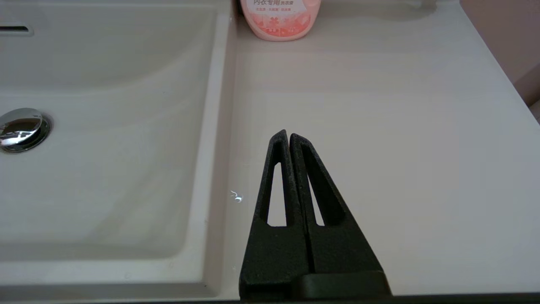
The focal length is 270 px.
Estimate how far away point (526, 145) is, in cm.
30.7
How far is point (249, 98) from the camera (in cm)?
34.4
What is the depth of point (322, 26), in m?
0.41
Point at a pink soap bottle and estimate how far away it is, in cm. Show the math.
Pixel: (280, 19)
Edge pixels: (246, 20), (314, 20)
Apparent size = 314 - 246 = 68 px
True size: about 9.5 cm
Depth = focal length * true size / apparent size = 270 * 9.5 / 68 = 37.7 cm
